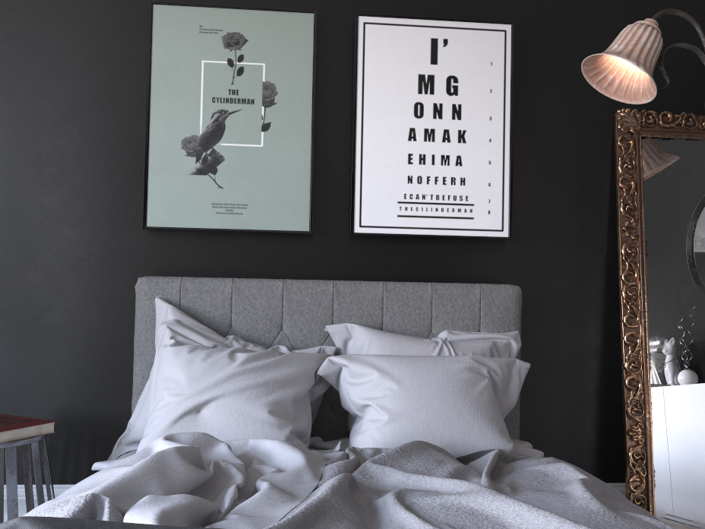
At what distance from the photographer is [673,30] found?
346 cm

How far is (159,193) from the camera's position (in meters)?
3.17

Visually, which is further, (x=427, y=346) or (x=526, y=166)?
(x=526, y=166)

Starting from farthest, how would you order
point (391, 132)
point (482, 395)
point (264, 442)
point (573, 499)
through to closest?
1. point (391, 132)
2. point (482, 395)
3. point (264, 442)
4. point (573, 499)

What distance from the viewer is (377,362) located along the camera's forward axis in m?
2.67

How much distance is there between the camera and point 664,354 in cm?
323

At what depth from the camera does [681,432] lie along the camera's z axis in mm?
3185

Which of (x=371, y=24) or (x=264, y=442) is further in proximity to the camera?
(x=371, y=24)

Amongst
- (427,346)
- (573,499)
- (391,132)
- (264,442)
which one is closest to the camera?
(573,499)

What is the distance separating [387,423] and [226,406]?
59 cm

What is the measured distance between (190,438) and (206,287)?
1.15 meters

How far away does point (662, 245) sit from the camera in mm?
3307

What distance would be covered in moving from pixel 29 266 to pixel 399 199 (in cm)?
176

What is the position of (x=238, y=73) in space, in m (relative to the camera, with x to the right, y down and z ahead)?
(-0.54, -0.91, 3.23)

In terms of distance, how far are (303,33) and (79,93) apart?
3.60ft

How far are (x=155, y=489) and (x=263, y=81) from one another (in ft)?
7.11

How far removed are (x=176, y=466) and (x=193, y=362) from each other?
0.95 metres

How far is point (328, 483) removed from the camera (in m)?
1.68

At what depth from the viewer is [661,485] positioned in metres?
3.14

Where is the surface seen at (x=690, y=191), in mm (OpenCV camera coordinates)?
(1687, -366, 3357)

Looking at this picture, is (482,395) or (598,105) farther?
(598,105)

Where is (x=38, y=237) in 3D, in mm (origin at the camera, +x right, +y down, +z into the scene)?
(-1466, -125, 3164)

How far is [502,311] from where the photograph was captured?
3147mm
